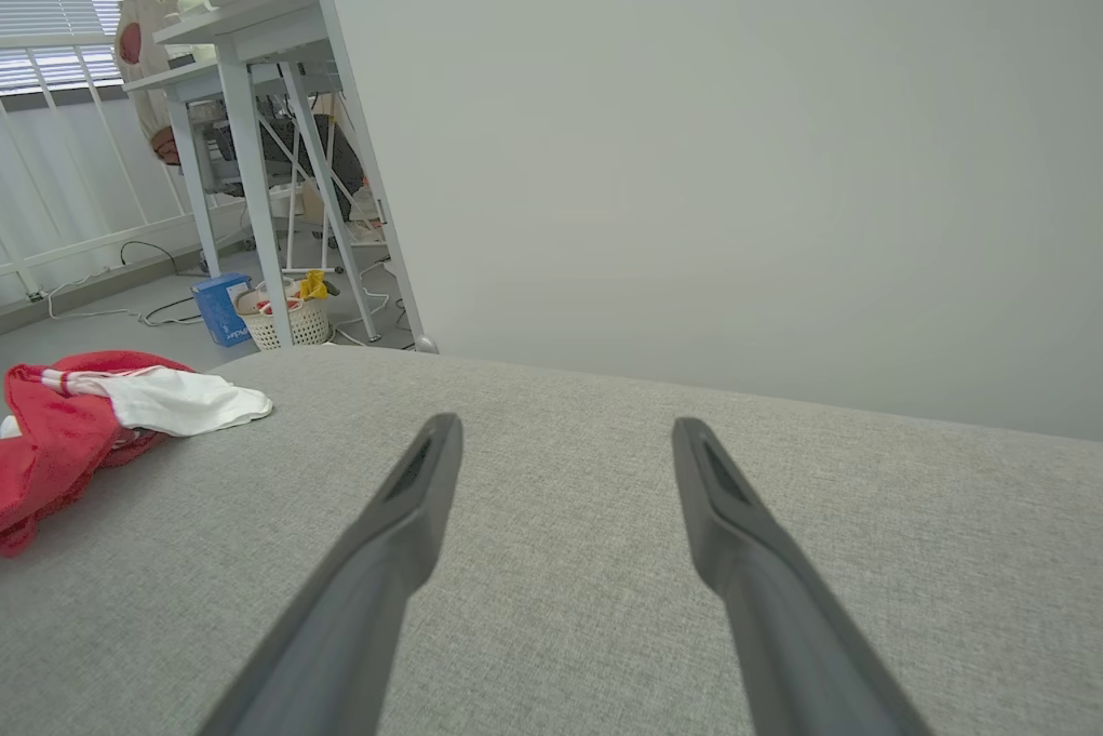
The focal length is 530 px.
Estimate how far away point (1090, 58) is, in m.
0.329
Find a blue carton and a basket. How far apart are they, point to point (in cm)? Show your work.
Blue carton: at (216, 291), depth ≈ 162.2 cm
Basket: at (307, 310), depth ≈ 149.2 cm
Gap in the image plane ≈ 35.1 cm
Depth gap = 162.2 − 149.2 = 13.0 cm
Distance = √(gap in the image plane² + depth gap²) = √(35.1² + 13.0²) = 37.4 cm
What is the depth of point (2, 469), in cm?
28.4
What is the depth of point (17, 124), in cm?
222.2
